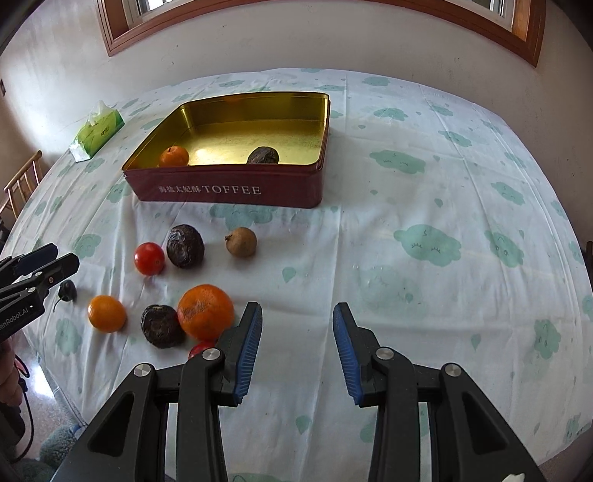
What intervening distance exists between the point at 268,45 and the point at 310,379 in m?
0.79

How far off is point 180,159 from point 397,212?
0.26m

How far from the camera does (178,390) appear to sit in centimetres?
6.0

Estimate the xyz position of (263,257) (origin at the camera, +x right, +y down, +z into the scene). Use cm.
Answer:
(-2.8, 1.4, 20.0)

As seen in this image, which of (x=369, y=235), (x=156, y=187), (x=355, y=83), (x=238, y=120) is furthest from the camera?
(x=355, y=83)

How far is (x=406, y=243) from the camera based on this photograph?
0.20 metres

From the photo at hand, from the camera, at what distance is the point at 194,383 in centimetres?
5.9

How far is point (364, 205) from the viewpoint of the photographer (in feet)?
0.74

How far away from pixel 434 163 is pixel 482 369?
25.2 cm

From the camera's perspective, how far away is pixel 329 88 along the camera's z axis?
40.9cm

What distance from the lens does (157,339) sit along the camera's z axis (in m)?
0.14

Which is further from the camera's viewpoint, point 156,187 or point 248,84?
point 248,84

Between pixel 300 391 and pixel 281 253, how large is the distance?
0.11m

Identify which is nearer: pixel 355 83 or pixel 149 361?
pixel 149 361

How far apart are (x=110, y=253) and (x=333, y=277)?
9.69 inches

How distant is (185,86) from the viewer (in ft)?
1.67

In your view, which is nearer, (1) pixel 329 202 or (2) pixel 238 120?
(1) pixel 329 202

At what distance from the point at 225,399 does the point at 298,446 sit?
106mm

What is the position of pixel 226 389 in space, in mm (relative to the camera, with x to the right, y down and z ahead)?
(-22, 47, 62)

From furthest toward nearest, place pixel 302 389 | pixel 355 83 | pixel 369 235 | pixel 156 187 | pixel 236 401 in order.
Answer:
pixel 355 83 > pixel 156 187 > pixel 369 235 > pixel 302 389 > pixel 236 401

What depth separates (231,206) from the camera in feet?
0.77

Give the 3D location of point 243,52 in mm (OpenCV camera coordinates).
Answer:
(-167, -594, 554)

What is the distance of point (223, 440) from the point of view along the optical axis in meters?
0.12
